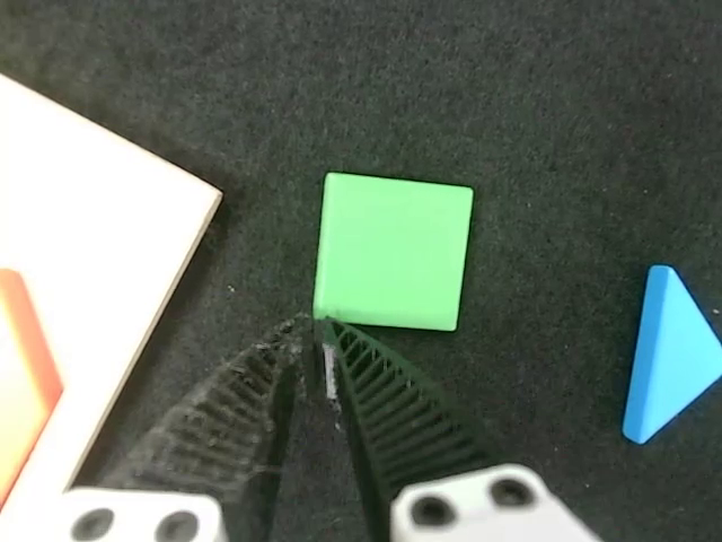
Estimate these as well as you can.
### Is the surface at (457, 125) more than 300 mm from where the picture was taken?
no

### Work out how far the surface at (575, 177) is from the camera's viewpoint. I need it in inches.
5.4 in

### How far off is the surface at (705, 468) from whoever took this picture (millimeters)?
152 mm

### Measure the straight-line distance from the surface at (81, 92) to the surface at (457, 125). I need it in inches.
3.6 in

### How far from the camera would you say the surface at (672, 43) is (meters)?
0.134 m

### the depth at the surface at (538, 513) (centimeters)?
7.2 cm

